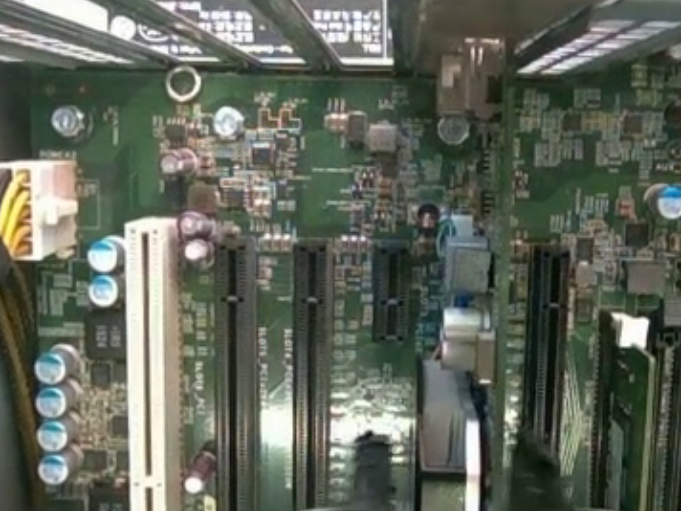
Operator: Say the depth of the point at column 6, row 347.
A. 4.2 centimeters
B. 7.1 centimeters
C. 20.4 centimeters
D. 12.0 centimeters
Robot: C
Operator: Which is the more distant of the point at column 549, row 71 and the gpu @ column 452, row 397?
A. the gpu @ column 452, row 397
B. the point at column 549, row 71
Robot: B
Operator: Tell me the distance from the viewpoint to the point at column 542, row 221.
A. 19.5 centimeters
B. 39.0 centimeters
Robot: A
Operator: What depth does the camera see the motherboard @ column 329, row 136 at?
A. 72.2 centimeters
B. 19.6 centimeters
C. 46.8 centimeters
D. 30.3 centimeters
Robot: B
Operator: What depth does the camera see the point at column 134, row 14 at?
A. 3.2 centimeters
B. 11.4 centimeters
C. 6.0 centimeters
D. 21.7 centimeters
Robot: B
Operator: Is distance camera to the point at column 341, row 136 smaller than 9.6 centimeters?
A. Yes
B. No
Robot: B
